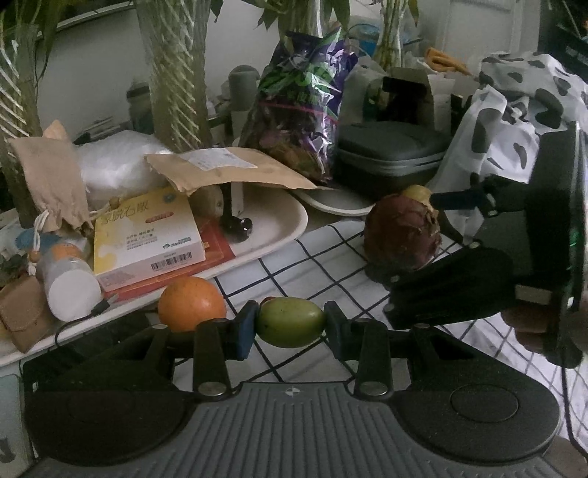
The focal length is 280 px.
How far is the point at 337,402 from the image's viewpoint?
0.182 feet

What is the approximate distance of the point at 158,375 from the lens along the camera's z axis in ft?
0.199

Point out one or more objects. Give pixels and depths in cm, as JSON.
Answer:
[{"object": "green fruit", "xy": [290, 326], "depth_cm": 13.1}, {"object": "white tray", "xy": [274, 224], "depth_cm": 30.5}, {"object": "orange", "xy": [192, 303], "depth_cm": 17.4}]

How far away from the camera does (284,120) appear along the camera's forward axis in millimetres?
312

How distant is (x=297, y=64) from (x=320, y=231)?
219mm

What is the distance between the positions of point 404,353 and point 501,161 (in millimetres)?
357

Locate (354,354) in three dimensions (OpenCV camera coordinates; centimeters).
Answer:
(2.5, 4.4, 10.2)

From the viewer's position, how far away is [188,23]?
21.7 centimetres

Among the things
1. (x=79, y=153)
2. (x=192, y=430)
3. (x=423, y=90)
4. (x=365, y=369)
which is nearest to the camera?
(x=192, y=430)

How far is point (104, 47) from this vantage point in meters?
0.476

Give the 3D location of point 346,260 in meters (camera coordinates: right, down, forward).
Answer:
(0.055, 0.016, 0.274)

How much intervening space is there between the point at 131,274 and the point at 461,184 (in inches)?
15.33

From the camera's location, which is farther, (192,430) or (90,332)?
(90,332)

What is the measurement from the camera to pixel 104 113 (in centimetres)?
57.9

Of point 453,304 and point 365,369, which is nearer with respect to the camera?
point 365,369

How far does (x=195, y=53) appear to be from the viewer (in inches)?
10.07

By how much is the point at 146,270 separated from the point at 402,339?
0.220 m

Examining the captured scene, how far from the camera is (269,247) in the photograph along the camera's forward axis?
0.862ft
